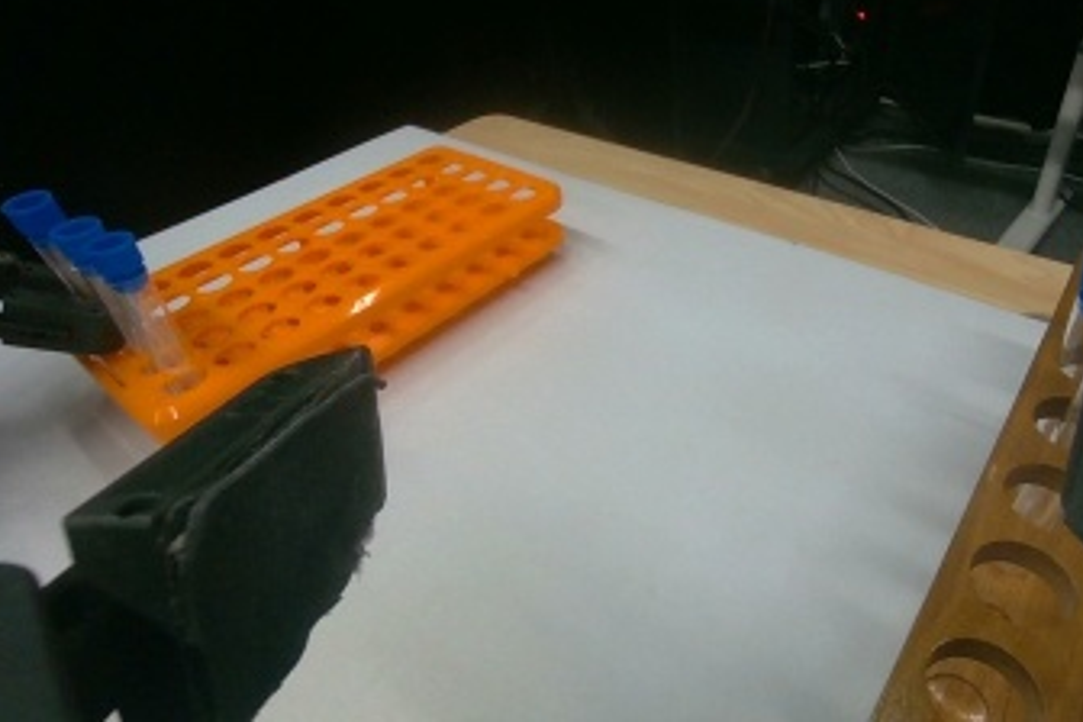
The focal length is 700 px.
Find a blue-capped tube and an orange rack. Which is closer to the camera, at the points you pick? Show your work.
Blue-capped tube: pixel (130, 298), depth ≈ 26.9 cm
Orange rack: pixel (352, 272), depth ≈ 36.1 cm
Depths: 26.9 < 36.1
Closer: blue-capped tube
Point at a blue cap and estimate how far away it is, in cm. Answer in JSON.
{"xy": [30, 211], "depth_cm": 27.0}
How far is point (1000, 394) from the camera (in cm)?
32.7
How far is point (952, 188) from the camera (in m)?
1.787
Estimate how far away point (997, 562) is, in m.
0.171
